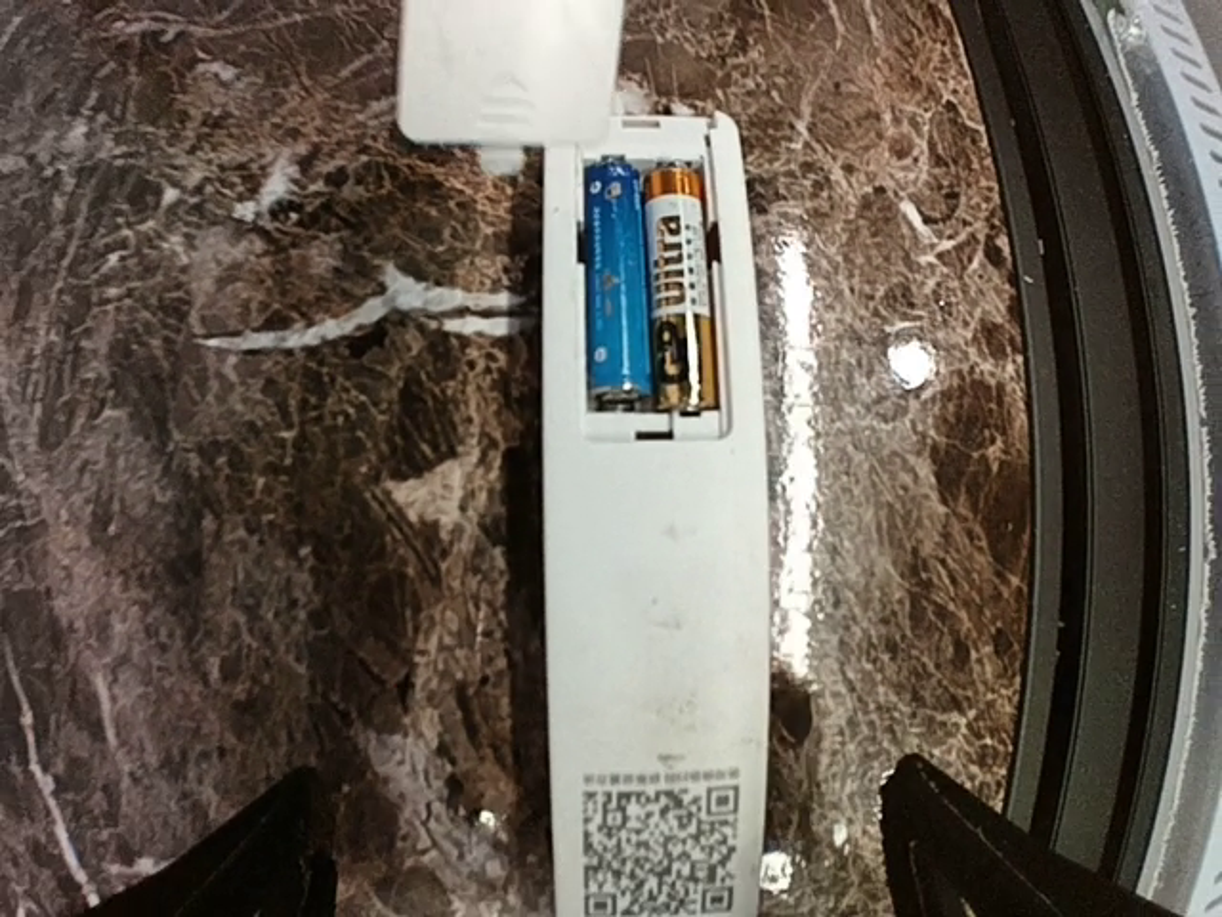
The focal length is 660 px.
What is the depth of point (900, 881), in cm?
8.2
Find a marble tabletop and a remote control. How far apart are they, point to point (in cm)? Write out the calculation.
Marble tabletop: at (249, 478), depth: about 12.0 cm
Remote control: at (655, 574), depth: about 9.8 cm
Difference in the image plane: about 8.0 cm
Depth difference = 12.0 - 9.8 = 2.2 cm
Total distance = sqrt(difference in the image plane^2 + depth difference^2) = sqrt(8.0^2 + 2.2^2) = 8.3 cm
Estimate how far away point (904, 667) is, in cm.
11.7
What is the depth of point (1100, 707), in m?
0.116
